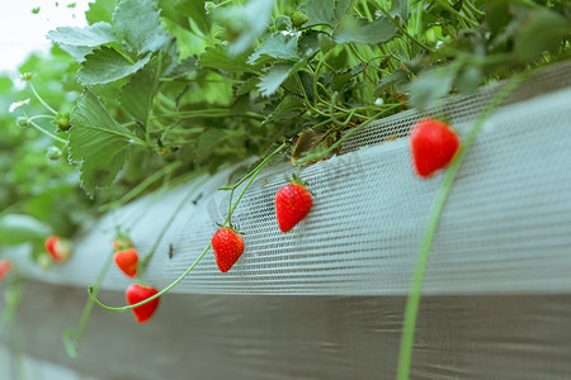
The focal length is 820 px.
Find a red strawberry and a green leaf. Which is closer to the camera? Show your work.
Red strawberry: pixel (433, 146), depth ≈ 49.5 cm
Green leaf: pixel (97, 142), depth ≈ 69.1 cm
Compare the depths: 49.5 < 69.1
Closer to the camera: red strawberry
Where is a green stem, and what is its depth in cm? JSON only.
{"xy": [202, 255], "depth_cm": 62.2}
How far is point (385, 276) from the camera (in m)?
0.53
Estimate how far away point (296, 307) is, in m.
0.79
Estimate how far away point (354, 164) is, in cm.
57.6
